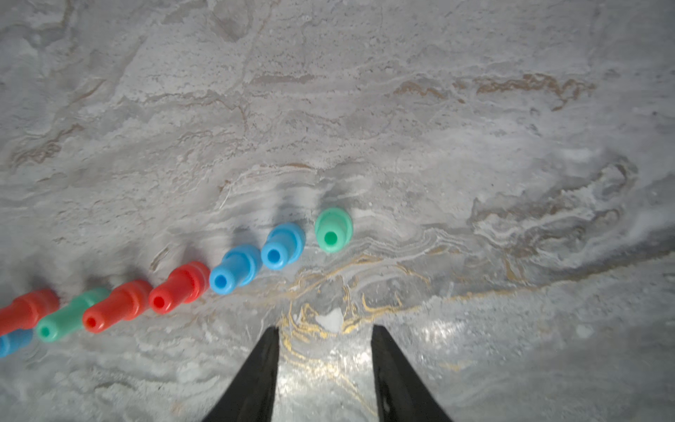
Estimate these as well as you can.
29 millimetres forward along the gripper axis — would that still leave it short of the green cap near column 59, row 323? Answer yes or no.
Answer: Yes
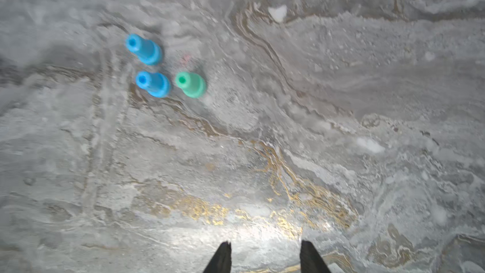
300 millimetres forward along the gripper axis — would that still leave it short of the green cap near column 190, row 81? Answer yes or no.
Answer: No
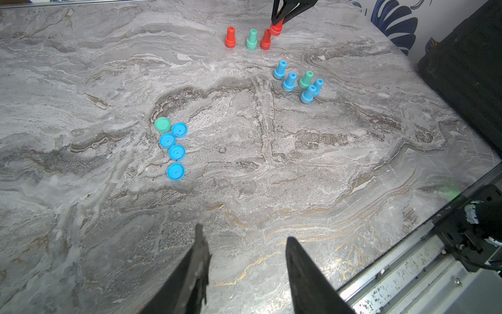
170 millimetres forward along the gripper axis — would that still leave it short of the red cap near column 230, row 31? Answer yes or no.
Answer: Yes
